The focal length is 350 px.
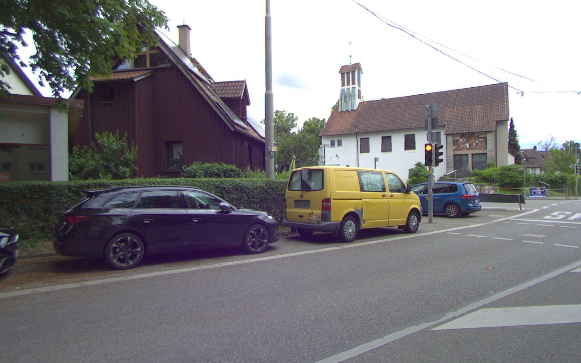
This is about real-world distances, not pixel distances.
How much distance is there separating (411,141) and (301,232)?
43.8m

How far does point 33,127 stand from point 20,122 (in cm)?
39

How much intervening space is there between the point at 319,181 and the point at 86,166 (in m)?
10.0

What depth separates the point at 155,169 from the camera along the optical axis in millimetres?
16443

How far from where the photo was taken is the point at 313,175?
365 inches

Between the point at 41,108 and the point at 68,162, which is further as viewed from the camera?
the point at 68,162

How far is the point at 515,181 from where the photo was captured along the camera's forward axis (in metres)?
35.2

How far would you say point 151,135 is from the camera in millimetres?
16321

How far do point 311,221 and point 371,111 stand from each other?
1949 inches

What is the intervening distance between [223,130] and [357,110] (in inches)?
1761

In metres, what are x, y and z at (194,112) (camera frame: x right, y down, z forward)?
(-4.46, -3.07, 16.09)

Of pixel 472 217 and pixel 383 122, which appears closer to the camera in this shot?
pixel 472 217

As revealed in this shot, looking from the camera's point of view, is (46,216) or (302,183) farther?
(302,183)

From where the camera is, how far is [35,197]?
24.5 ft

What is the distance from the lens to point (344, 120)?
5620cm

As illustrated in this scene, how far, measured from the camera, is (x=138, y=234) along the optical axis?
624cm

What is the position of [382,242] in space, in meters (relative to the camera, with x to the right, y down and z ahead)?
(2.26, 1.46, 8.77)

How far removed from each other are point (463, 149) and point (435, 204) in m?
32.7

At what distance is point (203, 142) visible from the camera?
16077mm

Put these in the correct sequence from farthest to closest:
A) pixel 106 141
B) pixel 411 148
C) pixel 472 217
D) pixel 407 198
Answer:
pixel 411 148
pixel 472 217
pixel 106 141
pixel 407 198

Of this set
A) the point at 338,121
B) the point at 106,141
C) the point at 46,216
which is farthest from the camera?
the point at 338,121

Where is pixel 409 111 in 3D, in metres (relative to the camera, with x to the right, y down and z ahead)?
(17.37, -9.77, 51.87)

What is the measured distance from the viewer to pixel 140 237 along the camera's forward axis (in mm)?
6346
